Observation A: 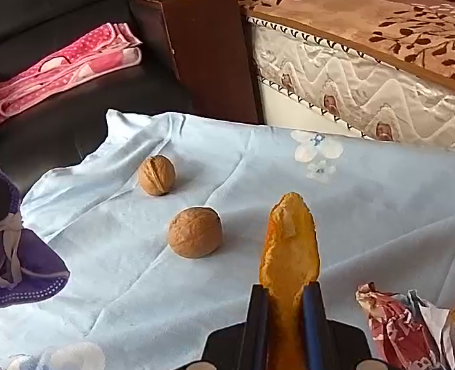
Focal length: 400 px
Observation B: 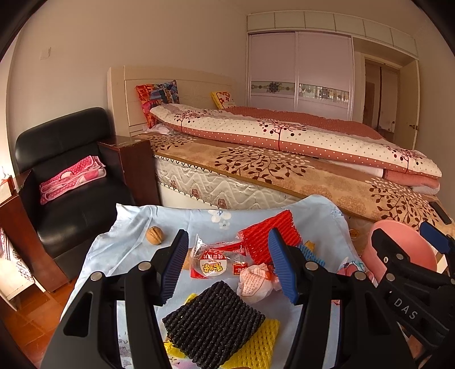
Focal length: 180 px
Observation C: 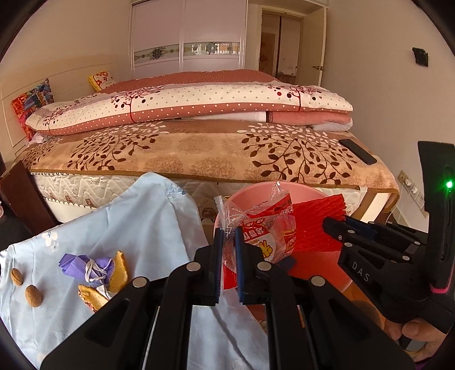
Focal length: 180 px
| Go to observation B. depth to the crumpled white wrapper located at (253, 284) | 7.6 inches |
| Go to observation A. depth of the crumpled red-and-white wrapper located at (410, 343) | 6.9 inches |
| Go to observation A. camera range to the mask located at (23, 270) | 6.2 inches |
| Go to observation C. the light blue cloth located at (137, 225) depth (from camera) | 10.0 inches |
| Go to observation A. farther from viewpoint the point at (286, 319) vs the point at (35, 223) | the point at (35, 223) |
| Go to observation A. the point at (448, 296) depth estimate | 8.0 inches |
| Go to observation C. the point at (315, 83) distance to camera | 79.0 inches |
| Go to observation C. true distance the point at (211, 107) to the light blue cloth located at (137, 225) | 17.4 inches |
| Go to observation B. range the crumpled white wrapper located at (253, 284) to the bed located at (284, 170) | 18.5 inches |
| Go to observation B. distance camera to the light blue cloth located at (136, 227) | 12.3 inches |
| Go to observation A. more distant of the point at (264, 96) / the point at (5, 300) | the point at (264, 96) |
